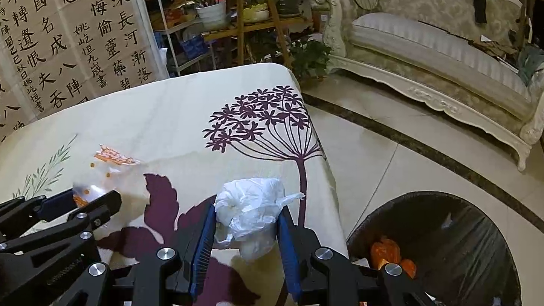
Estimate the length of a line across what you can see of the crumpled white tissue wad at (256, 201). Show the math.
Actual span ~ 4.1 cm
Edge pixels: (229, 246), (271, 177)
Span in the image = sqrt((271 - 229)**2 + (246 - 177)**2) = 81 px
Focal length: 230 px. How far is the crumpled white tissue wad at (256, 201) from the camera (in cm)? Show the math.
Distance from the camera = focal length * actual span / span in the image = 230 * 4.1 / 81 = 11.6 cm
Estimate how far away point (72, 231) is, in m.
0.101
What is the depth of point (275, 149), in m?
0.202
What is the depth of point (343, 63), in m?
1.349
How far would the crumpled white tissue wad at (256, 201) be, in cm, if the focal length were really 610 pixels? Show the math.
Distance from the camera = focal length * actual span / span in the image = 610 * 4.1 / 81 = 30.9 cm
